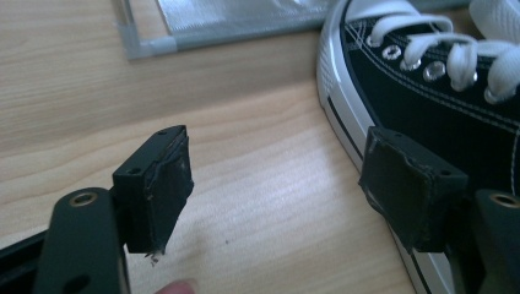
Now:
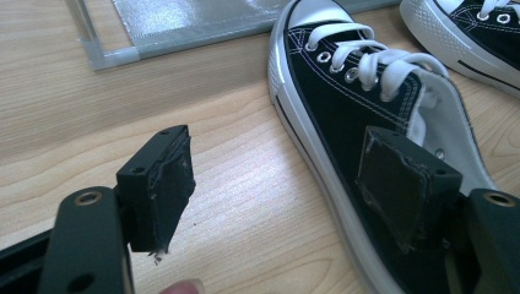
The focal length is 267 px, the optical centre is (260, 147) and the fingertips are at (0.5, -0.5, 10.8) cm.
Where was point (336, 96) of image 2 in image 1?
[411, 97]
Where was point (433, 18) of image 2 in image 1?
[515, 18]
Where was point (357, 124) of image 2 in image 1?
[443, 131]
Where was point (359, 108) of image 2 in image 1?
[448, 112]
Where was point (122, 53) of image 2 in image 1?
[159, 42]
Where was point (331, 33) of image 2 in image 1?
[400, 26]
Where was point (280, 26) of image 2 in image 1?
[335, 18]
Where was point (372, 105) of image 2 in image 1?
[469, 109]
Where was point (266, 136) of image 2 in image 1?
[314, 143]
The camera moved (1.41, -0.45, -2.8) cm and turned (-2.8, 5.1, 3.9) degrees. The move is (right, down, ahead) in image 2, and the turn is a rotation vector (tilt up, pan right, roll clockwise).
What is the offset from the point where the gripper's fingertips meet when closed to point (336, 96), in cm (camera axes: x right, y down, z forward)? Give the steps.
Same point in image 1: (411, 97)
Lens distortion: small
Corrected for the turn = (411, 97) rotated by (2.8, -5.1, -3.9) degrees = (379, 77)
Shift in x = 379 - 336 = 43 px
Pixels from centre = 379 - 260 = 119 px
Depth = (focal length * move right - pixels from centre * move ahead) / shift = (267 * 1.41 - 119 * (-2.8)) / 43 = (376.47 - (-333.2)) / 43 = 709.67 / 43 = 16.5 cm
Right of the camera = (x - centre x) * depth / focal length = (336 - 260) * 16.5 / 267 = 4.7 cm
Down from the camera = (y - centre y) * depth / focal length = (96 - 147) * 16.5 / 267 = -3.2 cm
From the fingertips = (right, down, depth) - fingertips = (4.7, -3.2, 16.5) - (0.5, -0.5, 10.8) = (4.2, -2.7, 5.7) cm
Is that point where the fingertips would close? no
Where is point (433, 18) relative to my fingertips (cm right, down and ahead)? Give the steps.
Same point in image 1: (515, 18)
Lens distortion: small
Corrected for the turn = (515, 18) rotated by (2.8, -5.1, -3.9) degrees = (470, -4)
Shift in x = 470 - 433 = 37 px
Pixels from centre = 470 - 260 = 210 px
Depth = (focal length * move right - pixels from centre * move ahead) / shift = (267 * 1.41 - 210 * (-2.8)) / 37 = (376.47 - (-588)) / 37 = 964.47 / 37 = 26.1 cm
Right of the camera: about 17.1 cm
Down from the camera: about -12.7 cm
From the fingertips = (right, down, depth) - fingertips = (17.1, -12.7, 26.1) - (0.5, -0.5, 10.8) = (16.6, -12.2, 15.3) cm
Is that point where the fingertips would close? no
